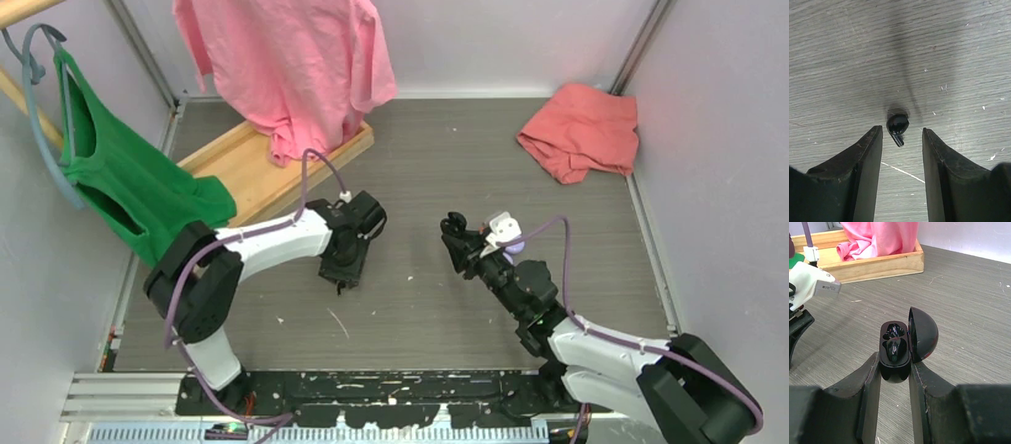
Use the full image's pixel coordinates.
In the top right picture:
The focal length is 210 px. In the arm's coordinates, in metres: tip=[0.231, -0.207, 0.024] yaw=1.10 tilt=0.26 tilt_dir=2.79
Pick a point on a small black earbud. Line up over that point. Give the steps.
Small black earbud: at (897, 126)
Spot straight below the gripper: (901, 125)
Offset right in the picture ~ -0.003 m
Offset up in the picture ~ 0.000 m
Picture right, in the arm's axes = (cos(yaw), sin(yaw)) = (cos(1.10), sin(1.10)) = (0.454, 0.891)
Picture up, in the arm's axes = (-sin(yaw), cos(yaw)) = (-0.891, 0.454)
Move = offset right * picture right + offset up * picture up = -0.003 * (0.454, 0.891) + 0.000 * (-0.891, 0.454) = (-0.001, -0.003) m
Target = tip + move = (0.231, -0.207) + (-0.001, -0.003) = (0.230, -0.210) m
Distance to move = sqrt((-0.001)**2 + (-0.003)**2) = 0.003 m
Lined up already (within 0.02 m)? 0.003 < 0.02, so yes
